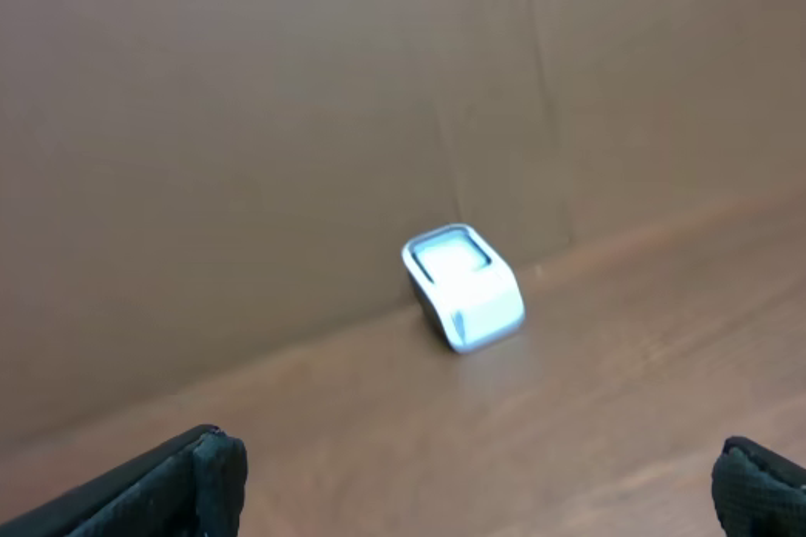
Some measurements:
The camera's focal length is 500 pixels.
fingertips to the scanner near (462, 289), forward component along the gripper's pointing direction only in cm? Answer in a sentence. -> The forward offset of the scanner near (462, 289) from the gripper's fingertips along the tool axis is 37.8 centimeters.
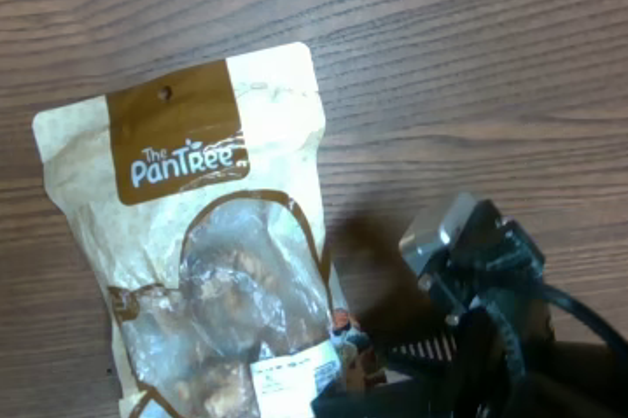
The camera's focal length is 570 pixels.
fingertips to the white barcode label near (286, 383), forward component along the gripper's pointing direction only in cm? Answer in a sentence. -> The forward offset of the white barcode label near (286, 383) from the gripper's fingertips along the tool axis is 15.5 centimeters.
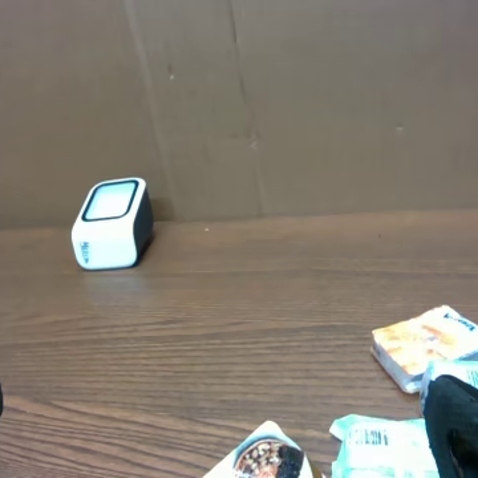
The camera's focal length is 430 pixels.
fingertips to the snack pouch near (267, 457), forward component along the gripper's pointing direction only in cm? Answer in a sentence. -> The forward offset of the snack pouch near (267, 457) from the gripper's fingertips along the tool axis is 10.1 centimeters.
